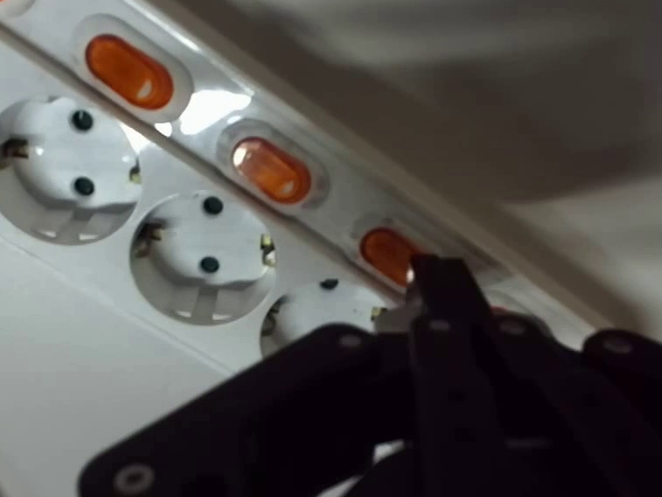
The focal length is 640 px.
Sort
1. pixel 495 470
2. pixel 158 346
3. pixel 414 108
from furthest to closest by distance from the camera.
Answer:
pixel 158 346 > pixel 414 108 > pixel 495 470

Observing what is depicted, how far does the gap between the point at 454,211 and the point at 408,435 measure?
0.098 meters

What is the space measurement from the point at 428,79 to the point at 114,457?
143mm

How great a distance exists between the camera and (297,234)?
172 millimetres

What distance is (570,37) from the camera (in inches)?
7.48

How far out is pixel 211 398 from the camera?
4.07 inches

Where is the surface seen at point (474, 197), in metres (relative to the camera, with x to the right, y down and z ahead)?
(0.047, -0.017, 0.210)

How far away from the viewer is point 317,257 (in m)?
0.174

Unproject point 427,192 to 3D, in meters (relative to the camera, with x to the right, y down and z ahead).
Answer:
(0.030, -0.018, 0.199)

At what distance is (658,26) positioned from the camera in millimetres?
190

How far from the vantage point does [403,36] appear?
187 millimetres

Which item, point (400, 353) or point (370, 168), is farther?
point (370, 168)

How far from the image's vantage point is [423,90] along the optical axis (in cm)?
19.4

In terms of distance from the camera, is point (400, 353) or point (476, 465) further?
point (400, 353)

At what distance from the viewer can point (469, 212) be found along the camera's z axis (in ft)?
0.694

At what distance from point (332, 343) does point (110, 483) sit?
47mm

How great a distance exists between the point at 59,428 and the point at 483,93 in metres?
0.192

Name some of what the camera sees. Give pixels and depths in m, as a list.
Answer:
- white power strip [199,121]: 0.159 m
